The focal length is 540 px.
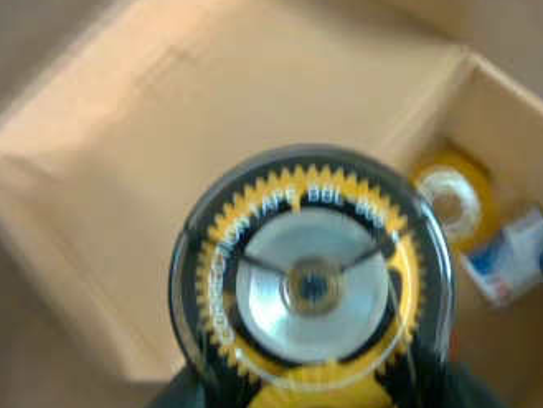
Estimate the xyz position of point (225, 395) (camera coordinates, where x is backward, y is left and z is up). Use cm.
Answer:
(-8.6, 0.7, -3.0)

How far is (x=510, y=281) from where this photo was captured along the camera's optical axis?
0.28 m

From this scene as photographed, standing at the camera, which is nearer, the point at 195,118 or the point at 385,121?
the point at 385,121

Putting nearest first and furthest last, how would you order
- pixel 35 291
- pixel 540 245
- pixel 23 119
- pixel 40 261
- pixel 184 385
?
pixel 184 385, pixel 40 261, pixel 23 119, pixel 540 245, pixel 35 291

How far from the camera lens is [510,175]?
11.47 inches

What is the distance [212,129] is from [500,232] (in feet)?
0.56

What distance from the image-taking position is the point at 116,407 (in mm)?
328

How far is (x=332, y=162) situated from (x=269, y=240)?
17 mm

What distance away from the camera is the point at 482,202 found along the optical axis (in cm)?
29.7

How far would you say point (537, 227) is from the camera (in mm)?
288

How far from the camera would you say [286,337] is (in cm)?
8.7

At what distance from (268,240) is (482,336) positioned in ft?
0.81

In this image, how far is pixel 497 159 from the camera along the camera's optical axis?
28.7 centimetres

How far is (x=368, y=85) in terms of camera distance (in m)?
0.24

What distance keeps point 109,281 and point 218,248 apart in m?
0.17

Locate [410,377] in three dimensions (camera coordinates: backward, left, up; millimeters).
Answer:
(-83, -22, -28)

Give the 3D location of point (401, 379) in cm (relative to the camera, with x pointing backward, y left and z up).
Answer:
(-8.3, -2.1, -2.8)

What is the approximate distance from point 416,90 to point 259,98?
7.6 centimetres

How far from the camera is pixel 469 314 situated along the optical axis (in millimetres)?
298

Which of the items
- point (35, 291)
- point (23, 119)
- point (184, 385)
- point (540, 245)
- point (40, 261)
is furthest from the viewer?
point (35, 291)

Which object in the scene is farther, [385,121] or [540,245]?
[540,245]

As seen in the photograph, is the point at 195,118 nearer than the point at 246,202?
No
